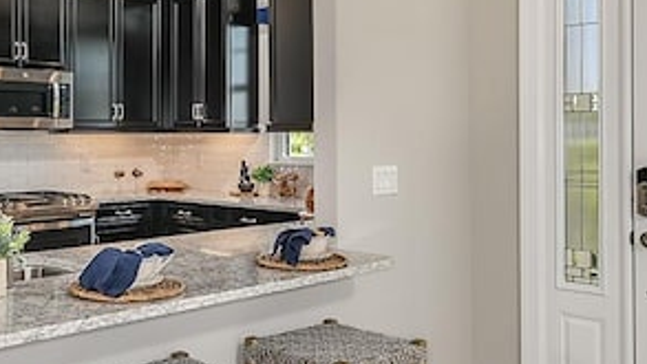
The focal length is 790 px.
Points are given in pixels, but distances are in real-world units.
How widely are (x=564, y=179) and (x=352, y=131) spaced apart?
1071mm

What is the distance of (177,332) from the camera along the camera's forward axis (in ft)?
8.69

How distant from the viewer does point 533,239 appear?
3.72m

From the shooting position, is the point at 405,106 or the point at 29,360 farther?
the point at 405,106

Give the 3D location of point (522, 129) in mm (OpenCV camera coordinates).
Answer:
(890, -247, 3708)

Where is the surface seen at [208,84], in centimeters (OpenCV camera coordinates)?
(-86, -73, 583)

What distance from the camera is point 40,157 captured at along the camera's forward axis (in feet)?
18.8

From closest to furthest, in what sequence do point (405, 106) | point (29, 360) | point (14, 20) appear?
point (29, 360)
point (405, 106)
point (14, 20)

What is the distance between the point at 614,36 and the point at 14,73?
3553 mm

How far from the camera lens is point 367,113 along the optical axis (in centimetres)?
326

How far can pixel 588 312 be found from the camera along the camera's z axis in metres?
3.60

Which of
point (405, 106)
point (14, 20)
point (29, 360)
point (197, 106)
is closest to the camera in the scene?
point (29, 360)

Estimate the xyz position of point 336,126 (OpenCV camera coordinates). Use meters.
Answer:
(0.05, -0.22, 3.12)

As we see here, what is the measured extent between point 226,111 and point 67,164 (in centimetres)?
131

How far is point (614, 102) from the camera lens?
3.47 meters

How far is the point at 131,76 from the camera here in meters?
5.83

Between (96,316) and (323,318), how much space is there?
130 centimetres

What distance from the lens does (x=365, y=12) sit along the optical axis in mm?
3228

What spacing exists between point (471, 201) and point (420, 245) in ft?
1.49

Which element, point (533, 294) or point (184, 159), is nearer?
point (533, 294)

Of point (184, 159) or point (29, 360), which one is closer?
point (29, 360)

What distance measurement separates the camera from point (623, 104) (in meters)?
3.43

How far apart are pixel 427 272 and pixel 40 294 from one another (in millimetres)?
1908
